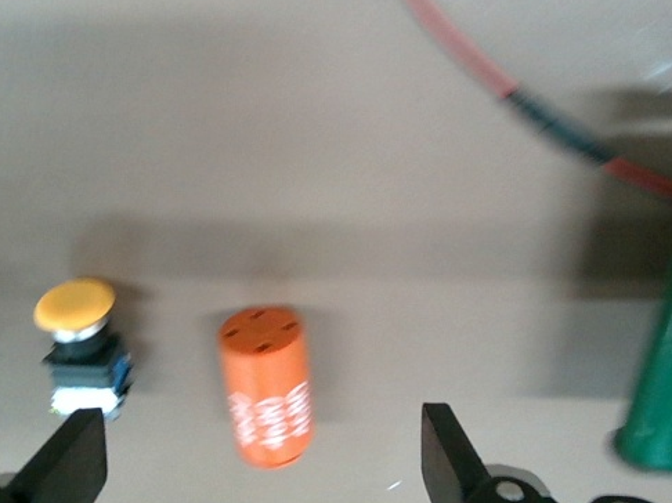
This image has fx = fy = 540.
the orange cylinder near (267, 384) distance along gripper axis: 11 centimeters.
